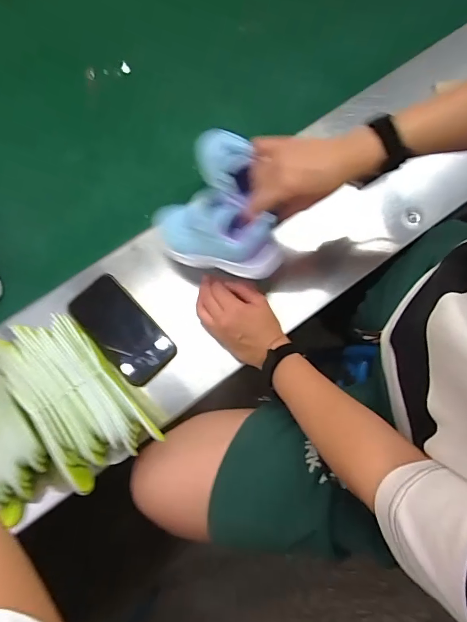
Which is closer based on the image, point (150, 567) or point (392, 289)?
point (392, 289)

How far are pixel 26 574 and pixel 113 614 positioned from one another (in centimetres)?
91.4

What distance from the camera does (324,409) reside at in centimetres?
39.9

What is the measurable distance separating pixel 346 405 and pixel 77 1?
88.3cm

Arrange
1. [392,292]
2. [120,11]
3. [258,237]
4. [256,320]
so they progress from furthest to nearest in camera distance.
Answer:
[120,11] > [392,292] > [256,320] > [258,237]

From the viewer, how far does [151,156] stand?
2.111 ft

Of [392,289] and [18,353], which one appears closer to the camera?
[18,353]

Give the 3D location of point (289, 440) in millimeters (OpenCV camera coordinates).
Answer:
(66, 153, 478)

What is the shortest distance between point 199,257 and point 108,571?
1.015 meters

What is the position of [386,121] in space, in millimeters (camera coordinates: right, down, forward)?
(154, -190, 407)

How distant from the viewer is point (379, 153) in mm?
416

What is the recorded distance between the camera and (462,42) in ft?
2.213

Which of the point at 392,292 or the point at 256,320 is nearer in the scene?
the point at 256,320

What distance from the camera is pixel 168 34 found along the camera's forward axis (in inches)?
32.84

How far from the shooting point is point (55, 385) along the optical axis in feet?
1.479

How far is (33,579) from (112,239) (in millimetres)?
436

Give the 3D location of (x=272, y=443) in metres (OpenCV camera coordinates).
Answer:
(0.047, 0.157, 0.480)

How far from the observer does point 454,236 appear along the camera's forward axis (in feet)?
1.892

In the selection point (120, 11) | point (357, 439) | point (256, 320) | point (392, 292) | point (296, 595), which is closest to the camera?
point (357, 439)

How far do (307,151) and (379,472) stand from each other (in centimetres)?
31.3

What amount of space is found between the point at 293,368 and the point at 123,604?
98.7 cm

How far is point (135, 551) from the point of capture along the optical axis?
3.751 ft

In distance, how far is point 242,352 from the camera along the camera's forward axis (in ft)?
1.689
